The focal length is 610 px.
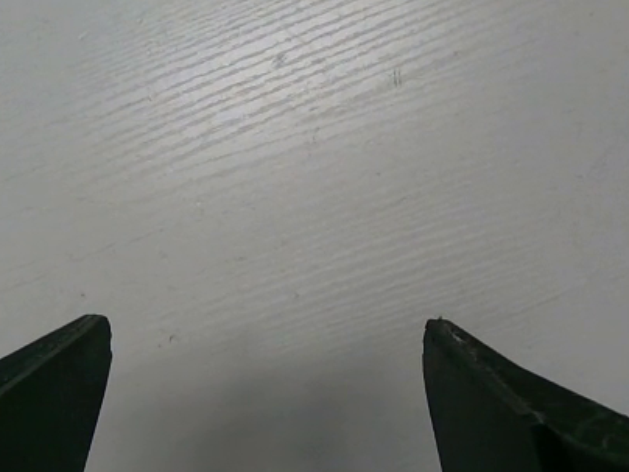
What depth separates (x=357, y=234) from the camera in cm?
25.7

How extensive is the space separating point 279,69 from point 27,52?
0.104 m

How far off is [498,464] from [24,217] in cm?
22.2

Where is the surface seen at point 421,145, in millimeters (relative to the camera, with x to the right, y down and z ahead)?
(44, -37, 257)

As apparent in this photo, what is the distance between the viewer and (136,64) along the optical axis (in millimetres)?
251

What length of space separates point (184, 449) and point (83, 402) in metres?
0.143

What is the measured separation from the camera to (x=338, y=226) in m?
0.257

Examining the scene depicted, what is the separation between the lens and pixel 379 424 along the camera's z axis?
0.857ft

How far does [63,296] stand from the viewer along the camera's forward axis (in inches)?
10.00

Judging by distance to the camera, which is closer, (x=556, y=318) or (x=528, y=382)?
(x=528, y=382)

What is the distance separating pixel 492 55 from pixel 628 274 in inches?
4.26

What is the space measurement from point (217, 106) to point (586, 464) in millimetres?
213

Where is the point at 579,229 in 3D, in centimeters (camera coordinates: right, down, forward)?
(11.1, -0.2, 26.0)

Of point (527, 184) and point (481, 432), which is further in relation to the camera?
point (527, 184)

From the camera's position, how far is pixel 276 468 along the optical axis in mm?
260

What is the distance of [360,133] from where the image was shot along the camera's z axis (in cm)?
25.5

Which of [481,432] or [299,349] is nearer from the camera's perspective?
[481,432]

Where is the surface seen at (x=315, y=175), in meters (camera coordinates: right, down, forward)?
(0.000, -0.025, 0.256)

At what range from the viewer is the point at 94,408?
0.136 metres

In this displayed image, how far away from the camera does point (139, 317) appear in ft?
0.838
